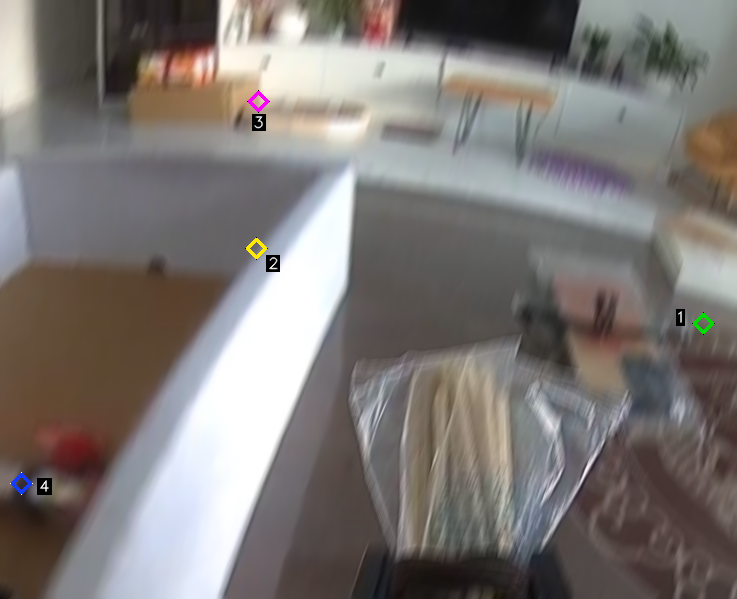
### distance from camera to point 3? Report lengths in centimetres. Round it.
Close to 283cm.

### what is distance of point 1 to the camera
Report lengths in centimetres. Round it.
It's roughly 47cm from the lens.

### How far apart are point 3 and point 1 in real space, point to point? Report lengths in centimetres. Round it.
~273cm

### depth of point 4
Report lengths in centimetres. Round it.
Maybe 26cm.

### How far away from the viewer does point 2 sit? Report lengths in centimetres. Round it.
Approximately 44cm.

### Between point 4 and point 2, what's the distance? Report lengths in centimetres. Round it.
About 24cm.

